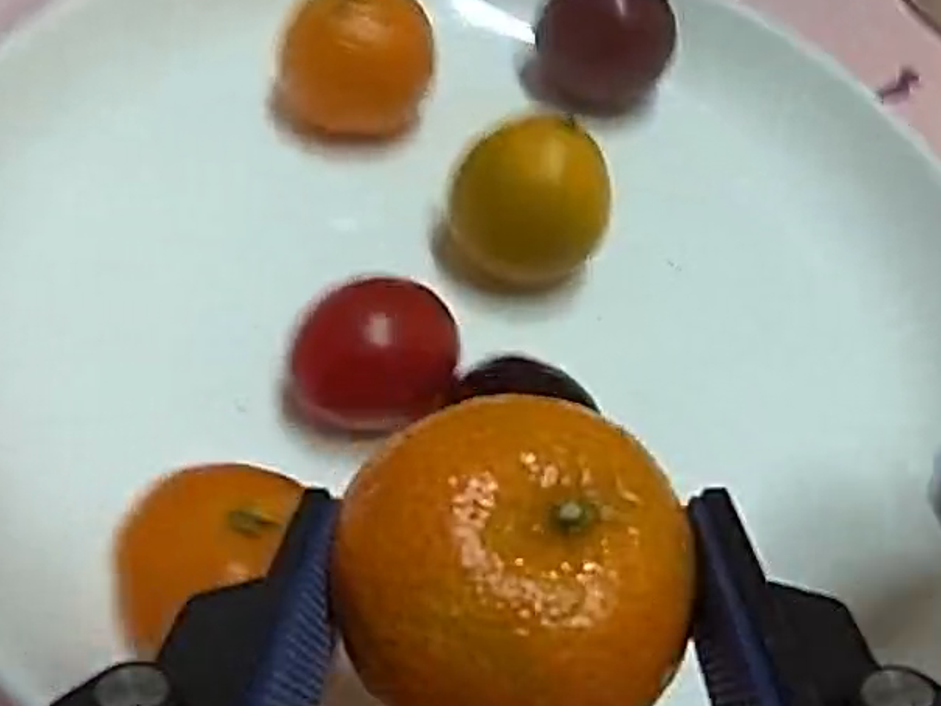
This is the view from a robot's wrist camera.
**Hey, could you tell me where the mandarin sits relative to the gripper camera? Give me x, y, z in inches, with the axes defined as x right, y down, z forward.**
0.0, 1.3, 3.9

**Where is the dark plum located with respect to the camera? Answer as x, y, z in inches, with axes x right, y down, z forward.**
1.0, -2.4, 10.0

